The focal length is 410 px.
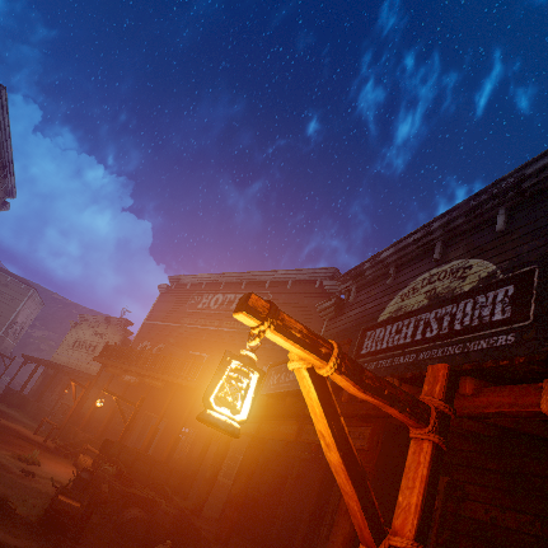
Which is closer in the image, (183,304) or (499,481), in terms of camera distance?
(499,481)

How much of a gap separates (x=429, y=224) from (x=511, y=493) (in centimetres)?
616

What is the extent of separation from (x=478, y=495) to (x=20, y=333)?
57.5 meters

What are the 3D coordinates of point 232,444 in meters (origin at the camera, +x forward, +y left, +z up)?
(18.40, 1.95, -7.79)

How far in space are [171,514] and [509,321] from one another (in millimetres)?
8278

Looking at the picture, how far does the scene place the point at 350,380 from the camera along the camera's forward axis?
243 centimetres

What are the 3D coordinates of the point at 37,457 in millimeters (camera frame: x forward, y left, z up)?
(14147, 8554, -6630)

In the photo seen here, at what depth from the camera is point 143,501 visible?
10.5 m

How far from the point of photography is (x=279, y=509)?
10.0 meters

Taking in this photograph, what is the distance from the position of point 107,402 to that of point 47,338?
5678 centimetres

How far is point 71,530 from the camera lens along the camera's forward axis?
26.2 ft

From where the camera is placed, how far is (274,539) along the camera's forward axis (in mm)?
9772

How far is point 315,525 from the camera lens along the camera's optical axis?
27.4 feet

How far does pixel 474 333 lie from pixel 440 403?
5021 millimetres

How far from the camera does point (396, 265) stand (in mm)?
10996

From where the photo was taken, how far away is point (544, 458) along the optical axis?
502cm

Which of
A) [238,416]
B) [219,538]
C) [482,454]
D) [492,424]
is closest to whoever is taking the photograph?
[238,416]

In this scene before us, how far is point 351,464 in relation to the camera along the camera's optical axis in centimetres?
245

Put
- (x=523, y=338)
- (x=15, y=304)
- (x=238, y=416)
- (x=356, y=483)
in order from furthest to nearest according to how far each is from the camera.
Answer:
1. (x=15, y=304)
2. (x=523, y=338)
3. (x=356, y=483)
4. (x=238, y=416)

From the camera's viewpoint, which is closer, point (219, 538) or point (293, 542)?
point (219, 538)

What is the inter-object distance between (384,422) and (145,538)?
7307 mm

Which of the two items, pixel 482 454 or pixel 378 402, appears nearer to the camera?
pixel 378 402

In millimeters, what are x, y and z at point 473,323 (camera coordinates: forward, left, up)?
(7318, -3459, -879)
